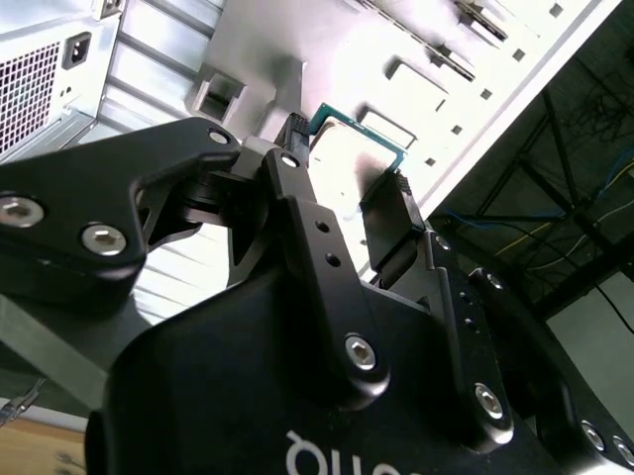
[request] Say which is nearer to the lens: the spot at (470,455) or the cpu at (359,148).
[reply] The spot at (470,455)
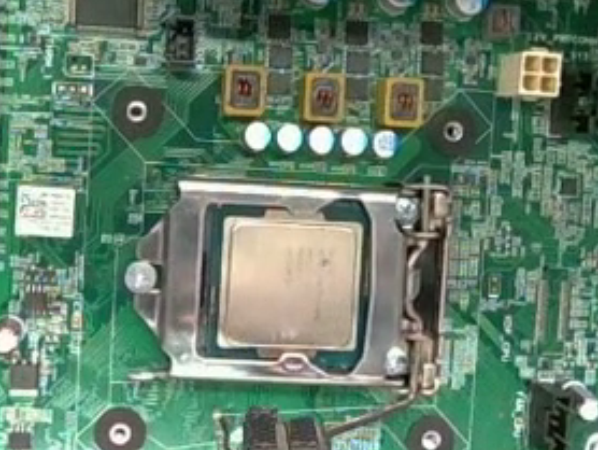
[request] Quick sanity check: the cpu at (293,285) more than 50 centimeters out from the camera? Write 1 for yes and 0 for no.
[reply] 0
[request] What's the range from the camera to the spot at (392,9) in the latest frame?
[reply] 19.8 centimeters
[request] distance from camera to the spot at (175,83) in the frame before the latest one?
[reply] 34.6 centimeters
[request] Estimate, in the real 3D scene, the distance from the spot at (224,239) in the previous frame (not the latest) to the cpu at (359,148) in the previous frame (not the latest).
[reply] 32.9 centimeters
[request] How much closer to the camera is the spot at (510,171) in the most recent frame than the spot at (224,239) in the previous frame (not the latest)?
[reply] 24.0 centimeters
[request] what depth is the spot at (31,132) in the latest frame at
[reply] 19.1 centimeters
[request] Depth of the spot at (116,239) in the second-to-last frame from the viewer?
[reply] 6.6 centimeters
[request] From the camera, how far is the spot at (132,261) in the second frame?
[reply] 19.8 centimeters
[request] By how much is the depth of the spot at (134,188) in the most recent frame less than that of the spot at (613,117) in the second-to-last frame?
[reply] 103.7 centimeters
